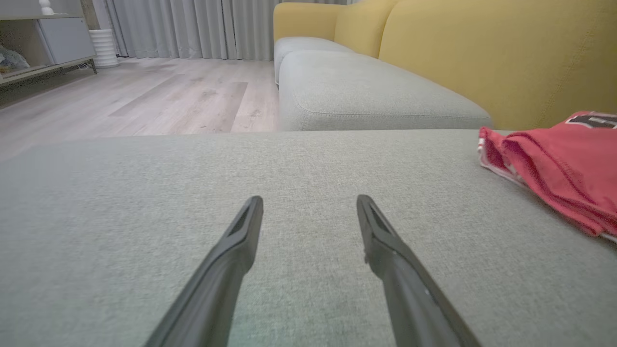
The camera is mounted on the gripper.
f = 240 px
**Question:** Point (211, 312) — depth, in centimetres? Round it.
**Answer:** 6 centimetres

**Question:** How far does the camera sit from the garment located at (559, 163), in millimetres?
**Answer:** 184 millimetres

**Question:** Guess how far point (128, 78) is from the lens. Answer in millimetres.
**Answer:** 2060 millimetres

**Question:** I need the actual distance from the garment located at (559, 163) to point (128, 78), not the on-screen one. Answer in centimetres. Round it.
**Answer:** 278 centimetres

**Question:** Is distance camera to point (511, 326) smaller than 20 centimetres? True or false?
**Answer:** true

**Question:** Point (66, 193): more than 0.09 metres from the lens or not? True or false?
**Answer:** true

